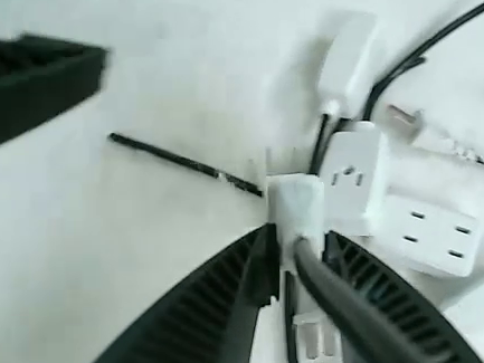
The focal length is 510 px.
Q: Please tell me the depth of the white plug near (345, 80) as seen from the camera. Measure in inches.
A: 10.6 inches
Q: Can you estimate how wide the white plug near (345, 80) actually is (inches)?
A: 1.1 inches
